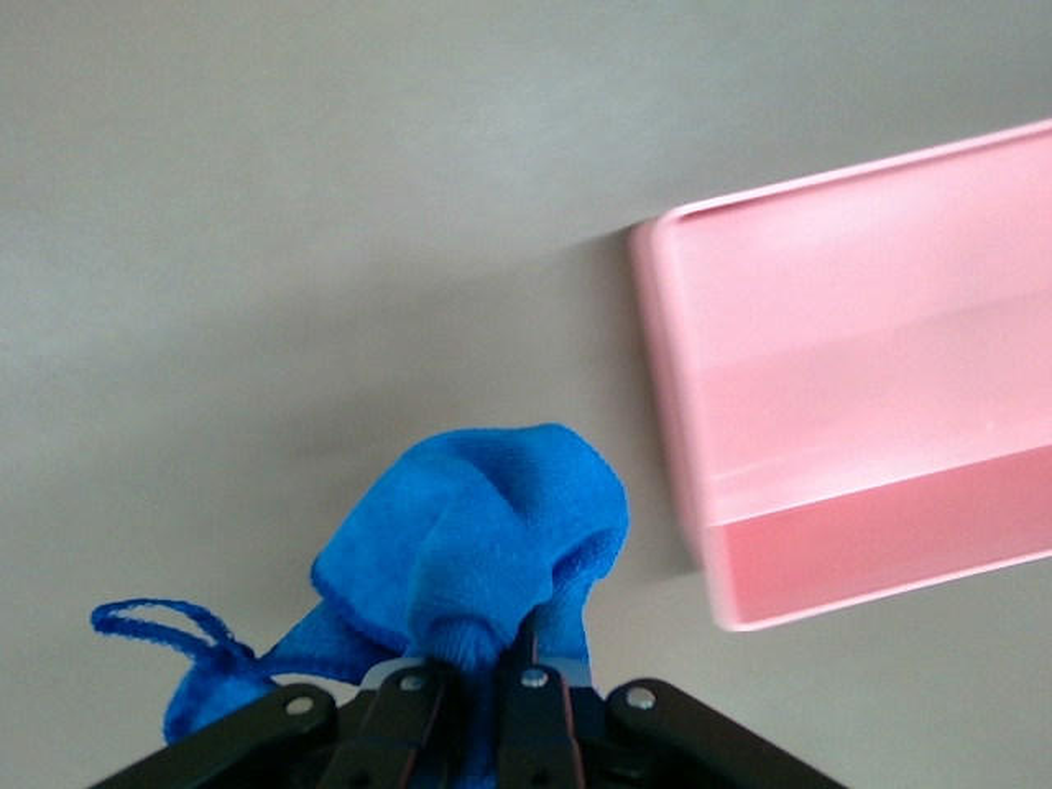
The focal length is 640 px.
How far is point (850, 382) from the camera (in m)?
0.43
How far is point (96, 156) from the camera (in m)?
0.36
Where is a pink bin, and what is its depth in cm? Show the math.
Pixel: (848, 321)
Edges: (832, 173), (928, 584)
Size in pixels = √((928 - 832)² + (584 - 173)²) = 422 px
True size ≈ 25.9 cm
Depth = focal length × true size / size in pixels = 640 × 25.9 / 422 = 39.3 cm
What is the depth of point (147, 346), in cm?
39.1
